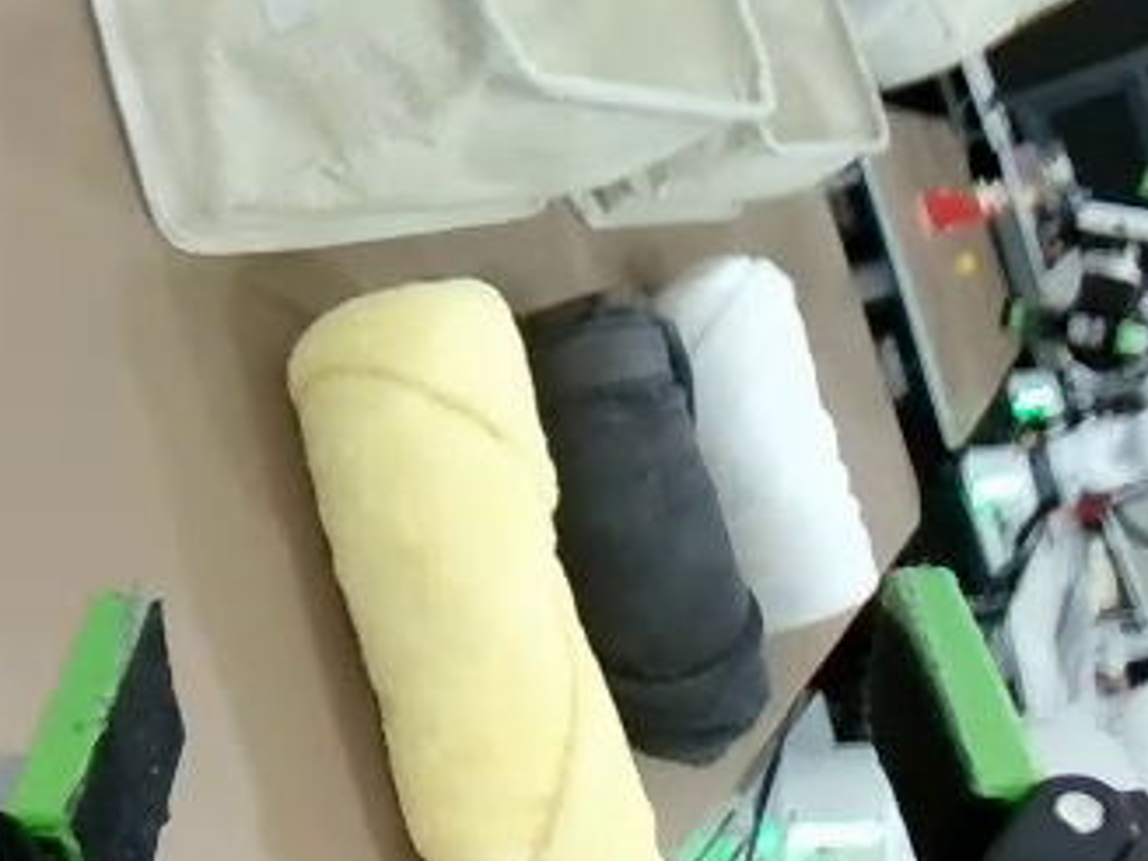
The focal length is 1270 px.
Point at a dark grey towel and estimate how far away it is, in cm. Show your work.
Location: (673, 628)
Edge pixels: (579, 303), (709, 757)
Span in the image = √((709 - 579)² + (757 - 303)²) = 472 px
Real span ≈ 20.3 cm
Depth = focal length · real span / span in the image = 1270 · 20.3 / 472 = 54.6 cm
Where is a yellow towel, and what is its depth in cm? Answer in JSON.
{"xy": [526, 810], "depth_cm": 37.5}
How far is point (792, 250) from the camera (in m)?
1.02
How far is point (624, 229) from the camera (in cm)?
73.1
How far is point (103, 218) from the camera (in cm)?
38.3
